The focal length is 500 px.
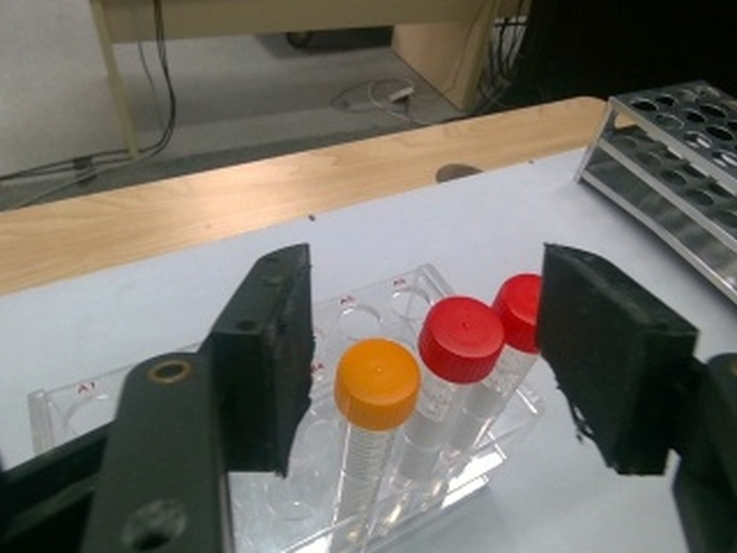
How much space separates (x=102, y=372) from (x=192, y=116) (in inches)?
63.74

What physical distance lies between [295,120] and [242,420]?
1761 millimetres

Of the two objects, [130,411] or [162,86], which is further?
[162,86]

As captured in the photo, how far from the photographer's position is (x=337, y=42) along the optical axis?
88.05 inches

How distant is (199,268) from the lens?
30.1 cm

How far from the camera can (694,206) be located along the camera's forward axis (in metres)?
0.323

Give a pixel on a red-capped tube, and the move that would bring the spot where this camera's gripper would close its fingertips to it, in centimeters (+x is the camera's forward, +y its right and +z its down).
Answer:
[459,339], offset (1.2, 1.1, 1.4)

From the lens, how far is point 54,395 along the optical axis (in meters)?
0.163

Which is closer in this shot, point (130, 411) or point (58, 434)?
point (130, 411)

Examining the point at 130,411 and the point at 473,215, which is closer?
the point at 130,411

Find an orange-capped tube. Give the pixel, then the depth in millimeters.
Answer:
[376, 385], 120 millimeters

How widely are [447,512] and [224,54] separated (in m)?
2.163

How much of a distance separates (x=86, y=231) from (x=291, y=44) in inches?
81.34

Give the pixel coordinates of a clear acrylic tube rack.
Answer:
(429, 302)

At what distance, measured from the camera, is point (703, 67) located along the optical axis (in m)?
0.990

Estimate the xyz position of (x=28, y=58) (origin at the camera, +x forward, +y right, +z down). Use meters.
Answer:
(1.842, -1.251, -0.802)

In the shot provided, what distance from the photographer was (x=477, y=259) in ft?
1.091

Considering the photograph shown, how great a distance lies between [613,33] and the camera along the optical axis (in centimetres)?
116.3

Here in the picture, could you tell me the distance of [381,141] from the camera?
1.500ft

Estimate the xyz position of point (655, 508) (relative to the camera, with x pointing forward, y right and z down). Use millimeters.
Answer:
(229, 133, 108)
